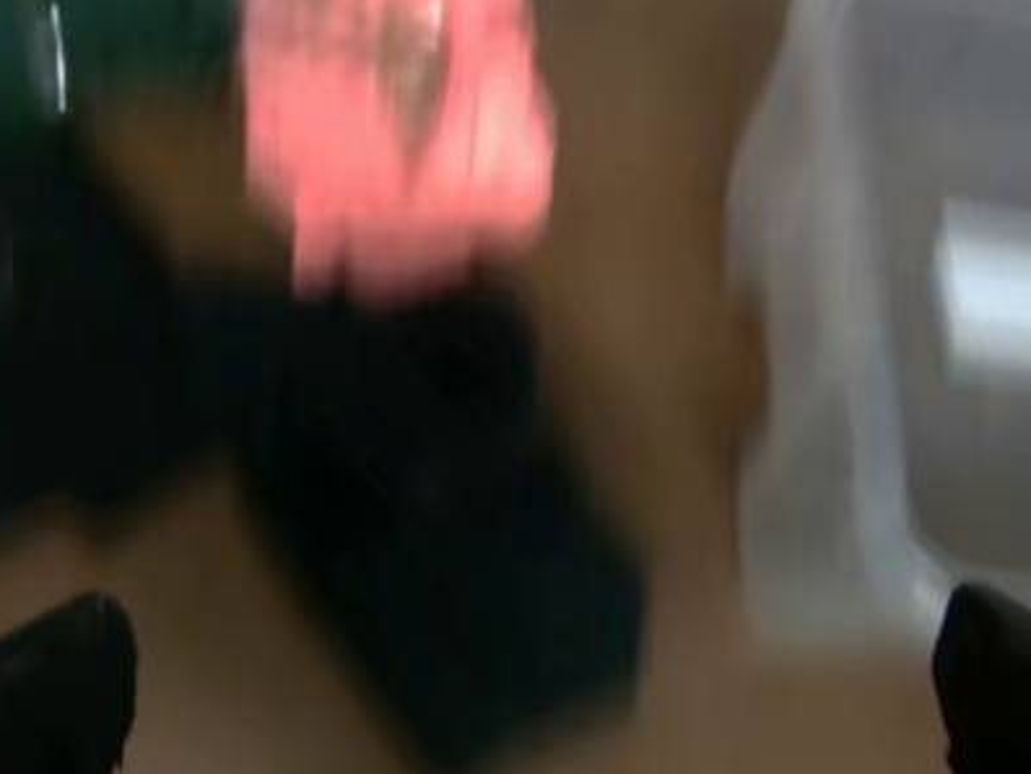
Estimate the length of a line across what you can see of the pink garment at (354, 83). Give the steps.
Real size: about 13.0 cm
Endpoints: (247, 89), (537, 73)
Apparent size = sqrt((537 - 247)^2 + (89 - 73)^2) = 290 px
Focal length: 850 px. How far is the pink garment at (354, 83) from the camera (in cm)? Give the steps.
Depth = focal length * real size / apparent size = 850 * 13.0 / 290 = 38.1 cm
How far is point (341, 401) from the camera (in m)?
0.305
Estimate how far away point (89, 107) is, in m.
0.383
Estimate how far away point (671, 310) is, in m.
0.393
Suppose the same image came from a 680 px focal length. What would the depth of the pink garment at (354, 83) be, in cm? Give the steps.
Depth = focal length * real size / apparent size = 680 * 13.0 / 290 = 30.5 cm
